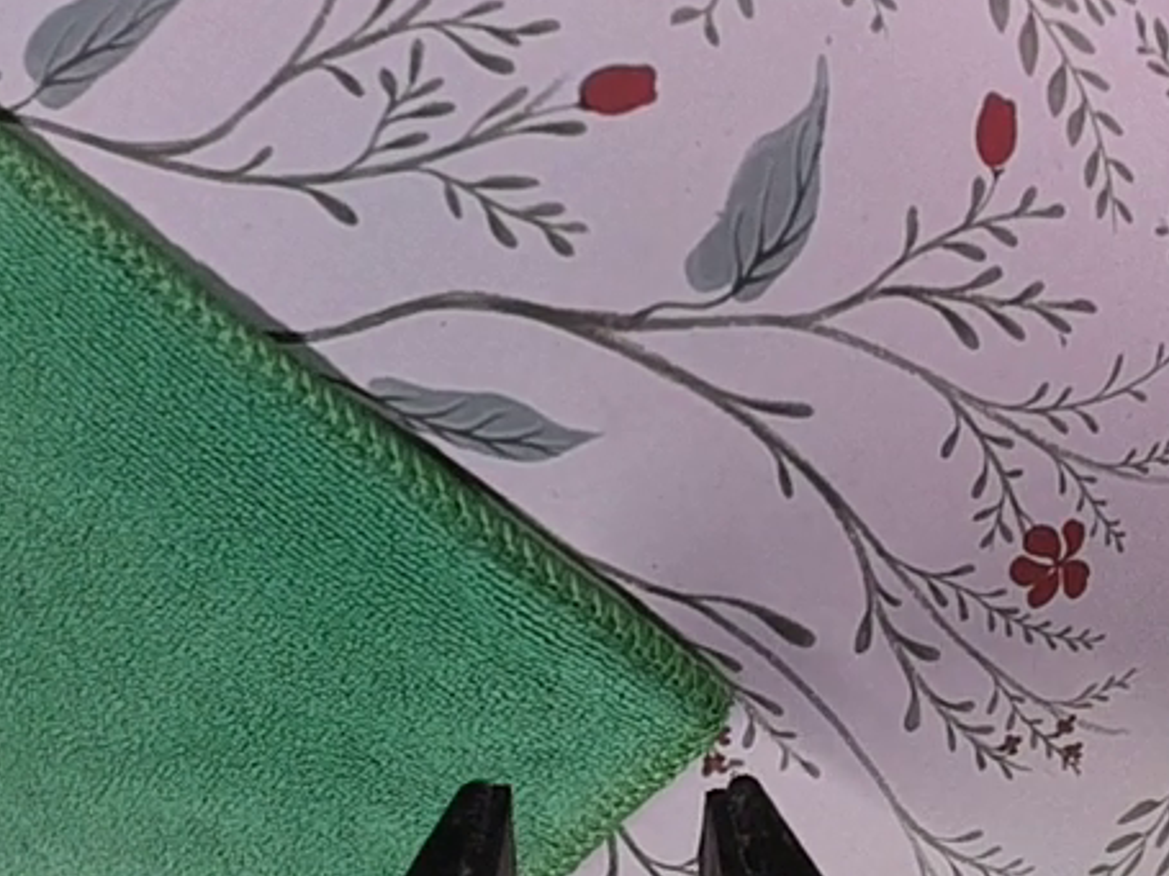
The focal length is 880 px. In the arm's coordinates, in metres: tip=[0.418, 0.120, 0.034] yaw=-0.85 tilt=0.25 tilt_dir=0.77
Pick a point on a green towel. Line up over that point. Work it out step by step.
Green towel: at (147, 643)
Spot straight below the gripper: (607, 698)
Error right in the picture ~ -0.073 m
Error up in the picture ~ 0.004 m
Picture right, in the arm's axes = (cos(yaw), sin(yaw)) = (cos(-0.85), sin(-0.85)) = (0.660, -0.751)
Picture up, in the arm's axes = (-sin(yaw), cos(yaw)) = (0.751, 0.660)
Move = error right * picture right + error up * picture up = -0.073 * (0.660, -0.751) + 0.004 * (0.751, 0.660) = (-0.045, 0.057) m
New position = tip + move = (0.418, 0.120) + (-0.045, 0.057) = (0.373, 0.177) m
Length of the move = sqrt((-0.045)**2 + 0.057**2) = 0.073 m
Already lined up (within 0.02 m)? 0.073 >= 0.02, so no
